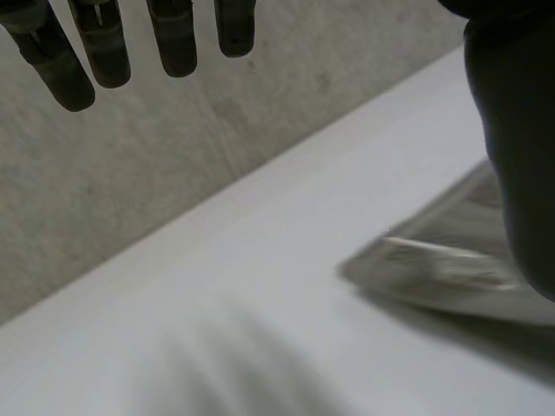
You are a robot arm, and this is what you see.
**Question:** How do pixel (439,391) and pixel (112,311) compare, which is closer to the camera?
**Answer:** pixel (439,391)

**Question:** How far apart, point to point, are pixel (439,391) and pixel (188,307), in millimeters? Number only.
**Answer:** 245

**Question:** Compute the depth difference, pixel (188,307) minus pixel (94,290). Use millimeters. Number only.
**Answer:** -138

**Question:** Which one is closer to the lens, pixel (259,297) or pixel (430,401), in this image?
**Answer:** pixel (430,401)

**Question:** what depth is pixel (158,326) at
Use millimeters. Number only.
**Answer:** 389

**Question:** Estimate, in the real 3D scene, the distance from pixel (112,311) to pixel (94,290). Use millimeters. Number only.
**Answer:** 93

